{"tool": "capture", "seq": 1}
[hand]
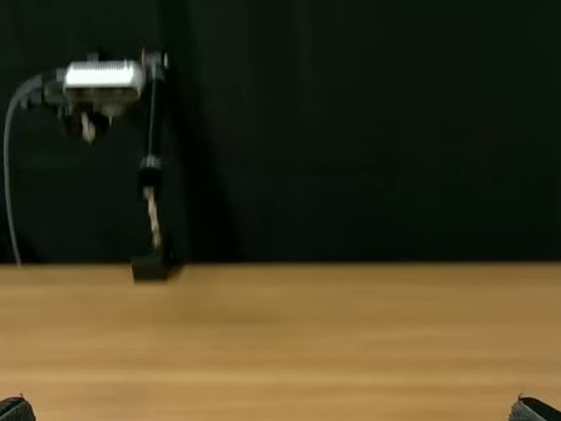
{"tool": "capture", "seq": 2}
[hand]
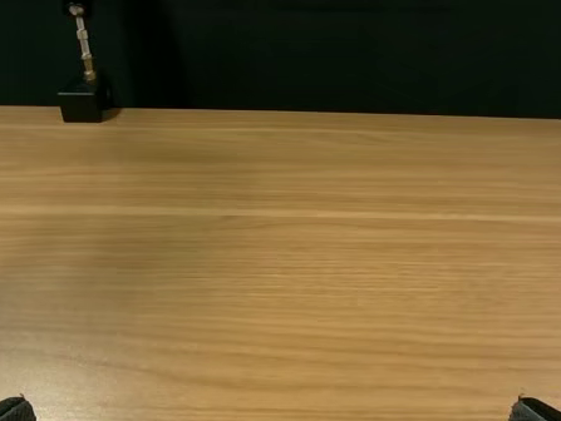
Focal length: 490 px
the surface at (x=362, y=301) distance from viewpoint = 328 millimeters
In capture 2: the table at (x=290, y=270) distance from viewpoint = 354 millimeters
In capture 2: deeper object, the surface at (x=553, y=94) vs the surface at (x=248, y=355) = the surface at (x=553, y=94)
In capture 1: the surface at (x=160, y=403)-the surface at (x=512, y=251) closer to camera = the surface at (x=160, y=403)
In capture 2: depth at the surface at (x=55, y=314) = 309 millimeters
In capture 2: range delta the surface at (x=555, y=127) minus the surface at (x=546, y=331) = 292 millimeters
